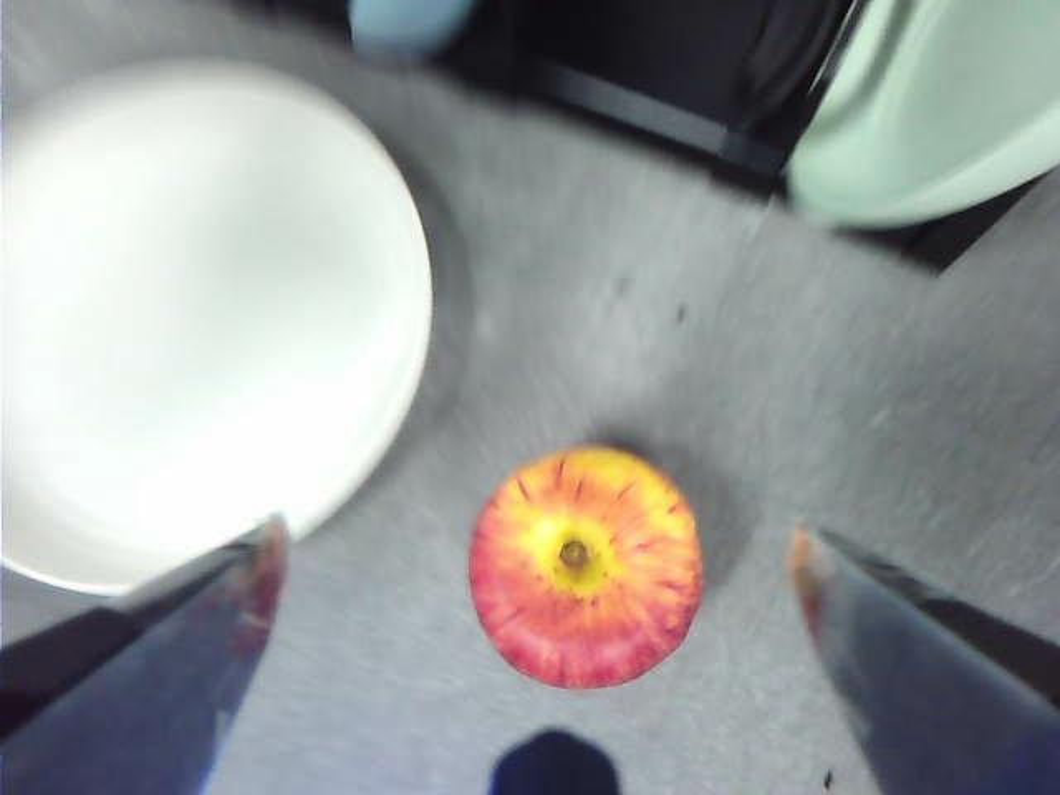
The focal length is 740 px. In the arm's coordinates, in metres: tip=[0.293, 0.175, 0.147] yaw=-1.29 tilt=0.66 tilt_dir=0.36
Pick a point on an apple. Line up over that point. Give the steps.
Apple: at (587, 562)
Where the gripper would land: (557, 565)
Gap right in the picture ≈ 0.009 m
Gap up in the picture ≈ 0.001 m
Picture right, in the arm's axes = (cos(yaw), sin(yaw)) = (cos(-1.29), sin(-1.29)) = (0.277, -0.961)
Picture up, in the arm's axes = (-sin(yaw), cos(yaw)) = (0.961, 0.277)
Move = gap right × picture right + gap up × picture up = 0.009 × (0.277, -0.961) + 0.001 × (0.961, 0.277) = (0.003, -0.008) m
Target = tip + move = (0.293, 0.175) + (0.003, -0.008) = (0.296, 0.167) m
Distance to move = √(0.003² + (-0.008)²) = 0.009 m
Already lined up (within 0.02 m)? 0.009 < 0.02, so yes
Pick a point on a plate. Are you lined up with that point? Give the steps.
Plate: at (219, 269)
Where the gripper would land: (557, 565)
Gap right in the picture ≈ -0.137 m
Gap up in the picture ≈ 0.119 m
Picture right, in the arm's axes = (cos(yaw), sin(yaw)) = (cos(-1.29), sin(-1.29)) = (0.277, -0.961)
Picture up, in the arm's axes = (-sin(yaw), cos(yaw)) = (0.961, 0.277)
Move = gap right × picture right + gap up × picture up = -0.137 × (0.277, -0.961) + 0.119 × (0.961, 0.277) = (0.076, 0.165) m
Target = tip + move = (0.293, 0.175) + (0.076, 0.165) = (0.369, 0.340) m
Distance to move = √(0.076² + 0.165²) = 0.182 m
Lined up (within 0.02 m)? 0.182 ≥ 0.02, so no
